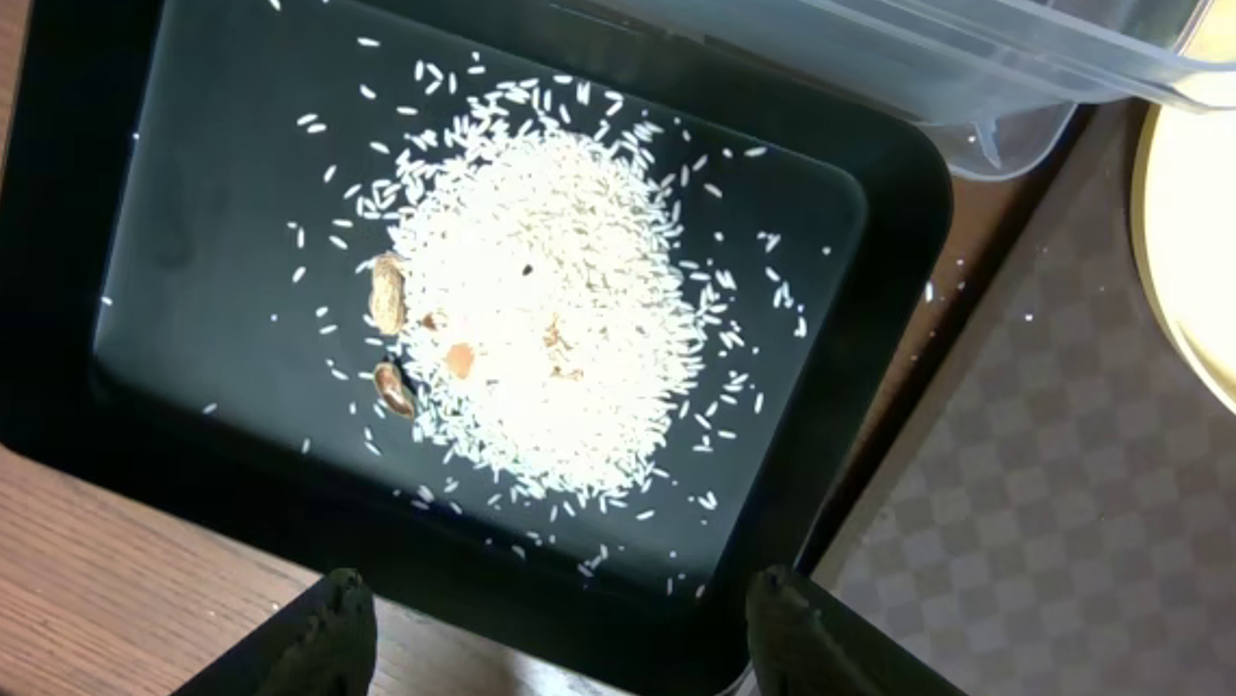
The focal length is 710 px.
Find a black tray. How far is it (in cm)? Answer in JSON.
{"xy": [98, 378], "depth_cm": 26.9}
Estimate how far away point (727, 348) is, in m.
0.240
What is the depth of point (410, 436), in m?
0.258
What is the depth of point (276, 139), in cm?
24.5
